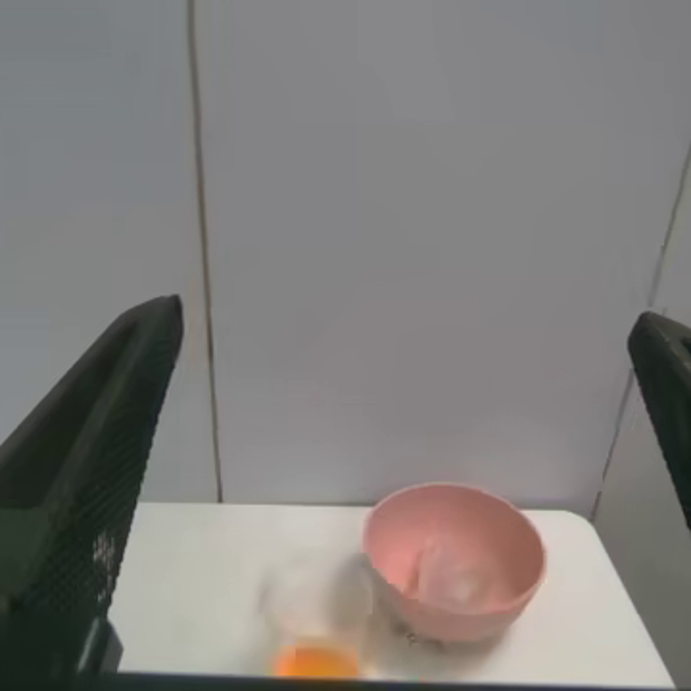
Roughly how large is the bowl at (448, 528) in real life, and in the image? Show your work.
Physical span ≈ 14.5 cm
Opposite edges: (371, 563), (544, 563)
Apparent span = 544 - 371 = 173 px
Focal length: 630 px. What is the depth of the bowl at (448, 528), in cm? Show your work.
Depth = focal length × physical span / apparent span = 630 × 14.5 / 173 = 52.8 cm
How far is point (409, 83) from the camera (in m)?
0.488
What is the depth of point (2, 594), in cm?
6.6
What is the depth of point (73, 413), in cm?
8.9
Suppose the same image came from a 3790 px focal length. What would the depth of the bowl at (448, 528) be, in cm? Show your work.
Depth = focal length × physical span / apparent span = 3790 × 14.5 / 173 = 317.7 cm
